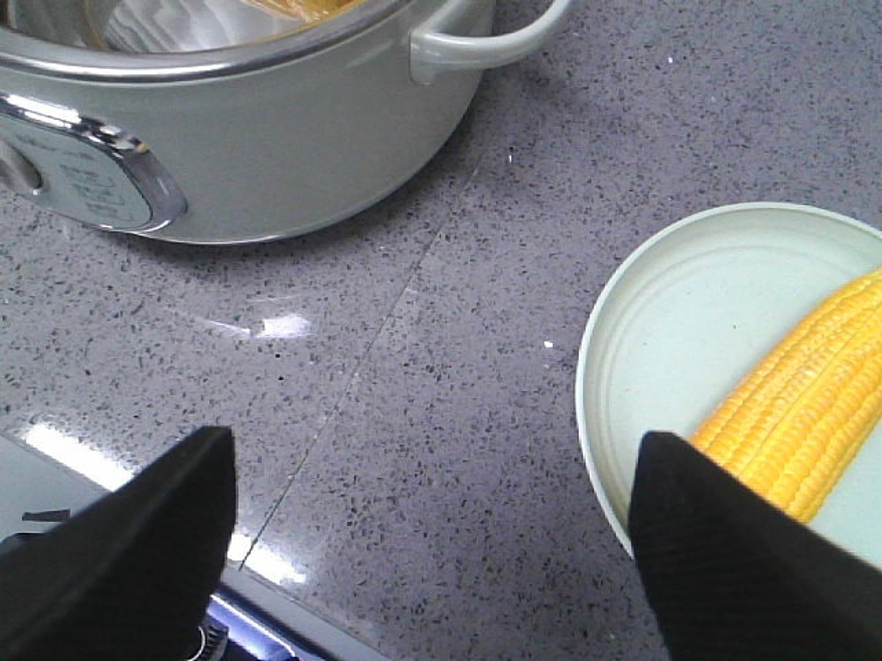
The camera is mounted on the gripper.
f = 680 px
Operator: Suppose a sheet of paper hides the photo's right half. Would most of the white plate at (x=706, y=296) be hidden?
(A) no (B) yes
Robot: B
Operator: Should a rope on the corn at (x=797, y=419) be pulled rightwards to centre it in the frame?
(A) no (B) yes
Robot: A
